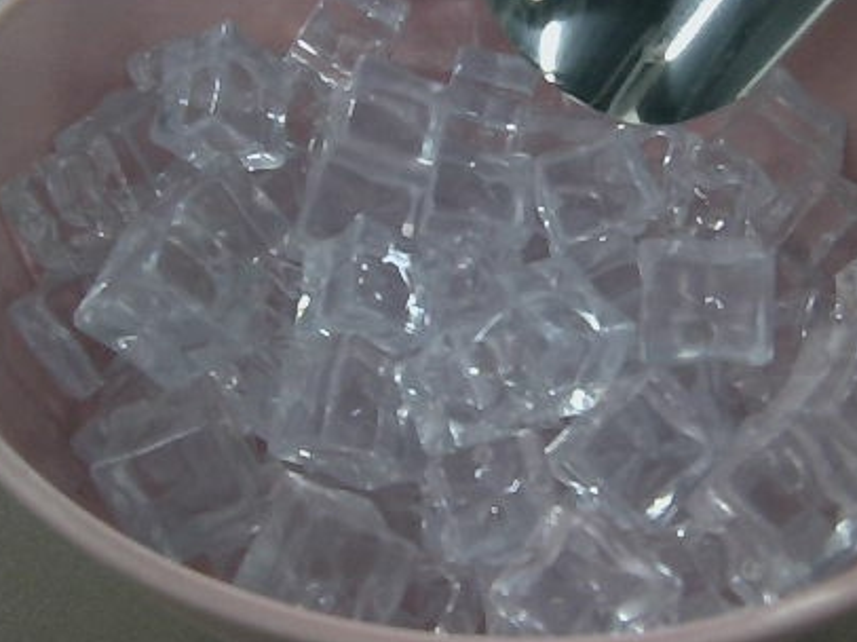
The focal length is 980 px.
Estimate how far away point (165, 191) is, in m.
0.200
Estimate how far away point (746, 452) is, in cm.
16.6
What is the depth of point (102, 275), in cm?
18.3
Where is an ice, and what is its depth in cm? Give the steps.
Location: (326, 554)
Edges: (262, 528), (410, 577)
Span in pixels = sqrt((410 - 262)**2 + (577 - 528)**2) = 156 px
Actual span ~ 2.5 cm
Depth = focal length * actual span / span in pixels = 980 * 2.5 / 156 = 15.7 cm
